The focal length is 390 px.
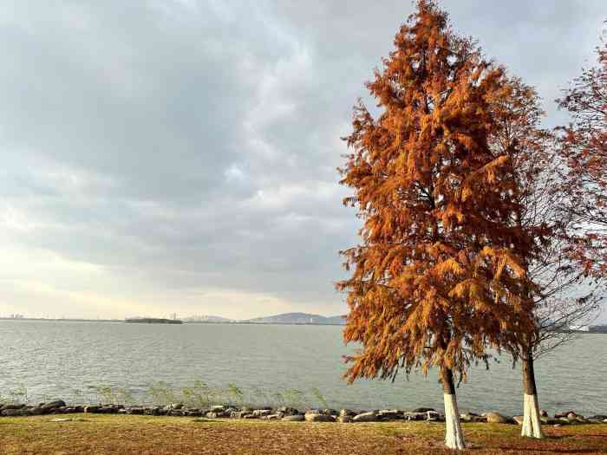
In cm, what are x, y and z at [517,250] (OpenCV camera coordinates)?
(706, 77, 1282)

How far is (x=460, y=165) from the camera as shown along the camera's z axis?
481 inches

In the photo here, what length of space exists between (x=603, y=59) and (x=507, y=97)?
2.50 m

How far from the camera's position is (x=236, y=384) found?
39.3 m

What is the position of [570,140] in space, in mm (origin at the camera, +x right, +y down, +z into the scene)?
(7930, -2579, 11539)

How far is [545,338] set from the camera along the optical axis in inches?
566

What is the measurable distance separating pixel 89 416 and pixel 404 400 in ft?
70.4

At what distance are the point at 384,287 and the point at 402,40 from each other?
8.77m

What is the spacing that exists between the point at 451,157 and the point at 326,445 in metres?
10.1

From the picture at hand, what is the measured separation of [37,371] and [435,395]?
4420 cm

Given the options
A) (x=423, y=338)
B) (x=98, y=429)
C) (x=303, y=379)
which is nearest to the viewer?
(x=423, y=338)

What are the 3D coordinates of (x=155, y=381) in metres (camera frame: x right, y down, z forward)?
(-14.93, 15.59, 39.19)

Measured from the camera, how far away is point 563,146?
12.4 m

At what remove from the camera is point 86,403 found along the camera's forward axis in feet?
91.5

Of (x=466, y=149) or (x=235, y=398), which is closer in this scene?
(x=466, y=149)

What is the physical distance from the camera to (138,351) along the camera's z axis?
76312 millimetres

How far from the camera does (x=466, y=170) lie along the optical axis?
12172 mm

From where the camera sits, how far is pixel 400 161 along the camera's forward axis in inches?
476

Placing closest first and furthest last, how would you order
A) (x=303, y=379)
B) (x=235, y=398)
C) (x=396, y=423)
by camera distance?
(x=396, y=423)
(x=235, y=398)
(x=303, y=379)

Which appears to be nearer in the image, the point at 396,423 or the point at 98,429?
the point at 98,429

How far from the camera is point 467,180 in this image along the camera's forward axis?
11.5m

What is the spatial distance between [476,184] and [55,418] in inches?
810

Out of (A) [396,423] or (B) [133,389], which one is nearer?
(A) [396,423]
